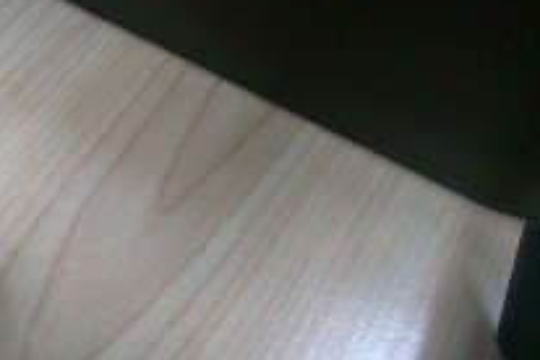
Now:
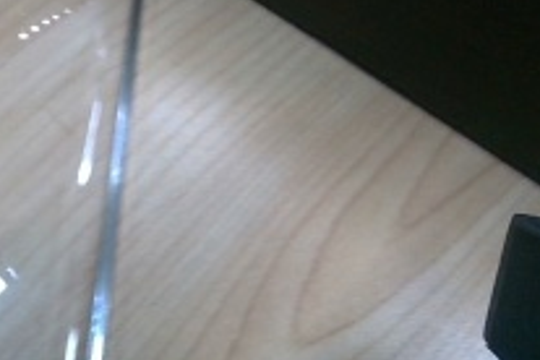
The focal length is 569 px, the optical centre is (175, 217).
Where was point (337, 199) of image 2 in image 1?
[77, 191]
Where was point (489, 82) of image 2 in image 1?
[228, 10]
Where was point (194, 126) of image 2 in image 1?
out of view
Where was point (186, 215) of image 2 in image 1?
out of view
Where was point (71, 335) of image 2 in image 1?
out of view
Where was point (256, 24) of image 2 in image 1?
out of view
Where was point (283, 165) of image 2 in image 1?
[7, 159]
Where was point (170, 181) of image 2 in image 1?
out of view
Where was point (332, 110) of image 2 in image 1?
[71, 78]
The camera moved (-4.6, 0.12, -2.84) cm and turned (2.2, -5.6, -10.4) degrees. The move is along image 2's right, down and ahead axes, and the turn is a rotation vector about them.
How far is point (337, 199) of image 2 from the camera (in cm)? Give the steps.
Same point in image 1: (77, 191)
Lens distortion: small
With the camera's turn undone = (77, 191) rotated by (-2.2, 5.6, 10.4) degrees = (138, 201)
Shift in x = 138 - 337 = -199 px
Pixels from centre = 138 - 175 = -37 px
Depth = (focal length * move right - pixels from centre * move ahead) / shift = (569 * (-4.6) - (-37) * (-2.84)) / (-199) = (-2617.4 - 105.08) / (-199) = -2722.48 / (-199) = 13.7 cm
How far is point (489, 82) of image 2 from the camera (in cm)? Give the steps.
Same point in image 1: (228, 10)
Lens distortion: small
With the camera's turn undone = (228, 10) rotated by (-2.2, 5.6, 10.4) degrees = (318, 49)
Shift in x = 318 - 489 = -171 px
Pixels from centre = 318 - 175 = 143 px
Depth = (focal length * move right - pixels from centre * move ahead) / shift = (569 * (-4.6) - 143 * (-2.84)) / (-171) = (-2617.4 - (-406.12)) / (-171) = -2211.28 / (-171) = 12.9 cm
